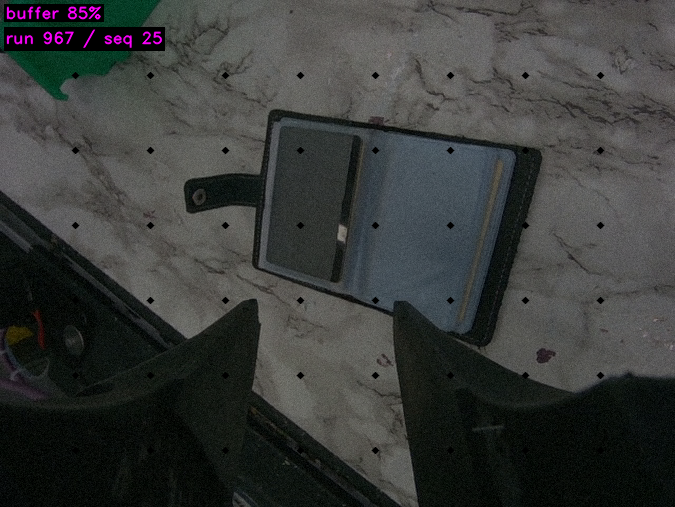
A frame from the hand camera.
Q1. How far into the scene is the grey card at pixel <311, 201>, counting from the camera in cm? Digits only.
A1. 24.5

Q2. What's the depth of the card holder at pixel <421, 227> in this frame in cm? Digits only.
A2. 21.7

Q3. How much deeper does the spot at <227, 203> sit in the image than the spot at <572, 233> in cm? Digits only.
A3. 6.6

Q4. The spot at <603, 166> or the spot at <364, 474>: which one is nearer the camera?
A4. spot at <603, 166>

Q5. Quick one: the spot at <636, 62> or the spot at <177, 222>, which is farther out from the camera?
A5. spot at <177, 222>

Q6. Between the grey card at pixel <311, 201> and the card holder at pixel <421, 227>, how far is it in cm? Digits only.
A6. 6.8

